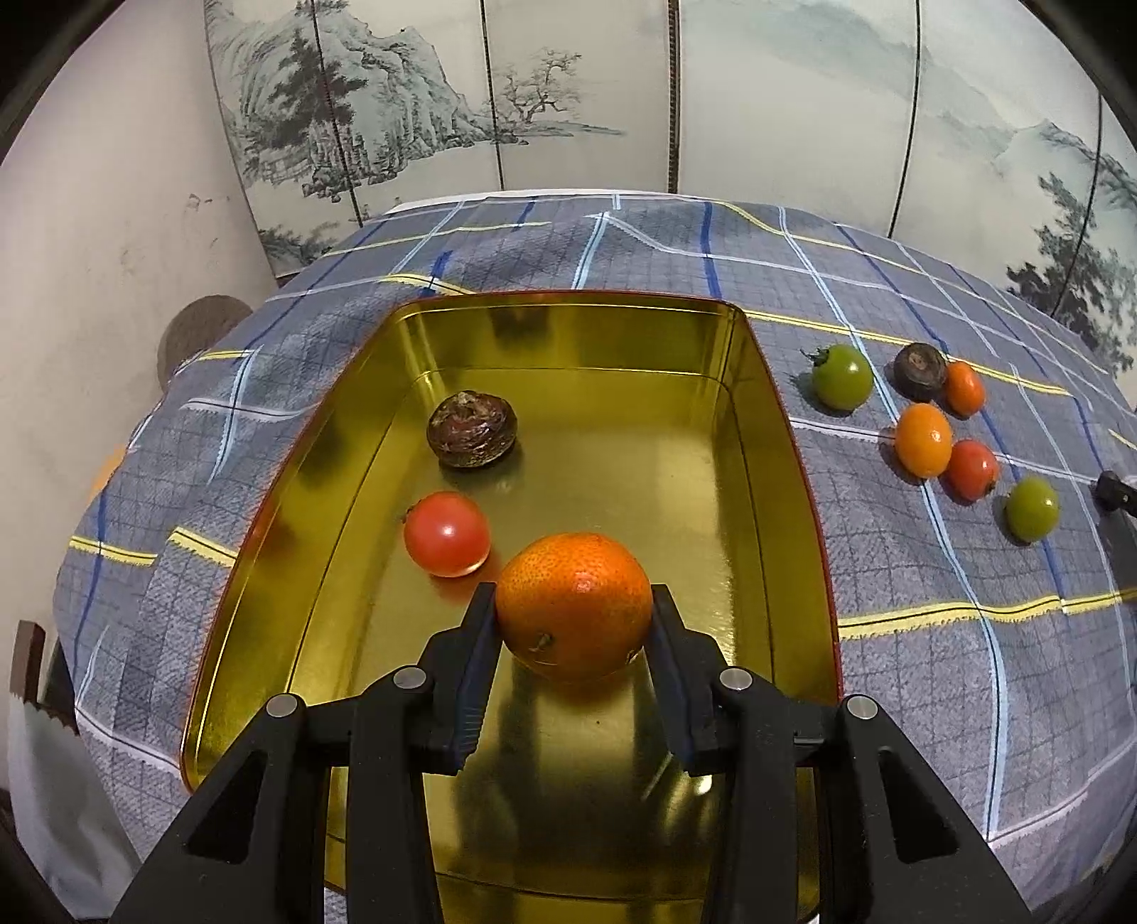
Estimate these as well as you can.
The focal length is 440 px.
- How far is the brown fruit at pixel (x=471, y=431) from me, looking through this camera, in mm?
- 180 millimeters
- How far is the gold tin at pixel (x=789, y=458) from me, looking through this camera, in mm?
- 131 millimeters
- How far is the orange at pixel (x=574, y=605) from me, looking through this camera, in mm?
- 96 millimeters
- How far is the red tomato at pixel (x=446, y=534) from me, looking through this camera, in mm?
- 144 millimeters
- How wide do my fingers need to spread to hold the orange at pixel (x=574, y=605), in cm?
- 3.8 centimeters
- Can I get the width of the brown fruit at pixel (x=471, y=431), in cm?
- 3.9 centimeters
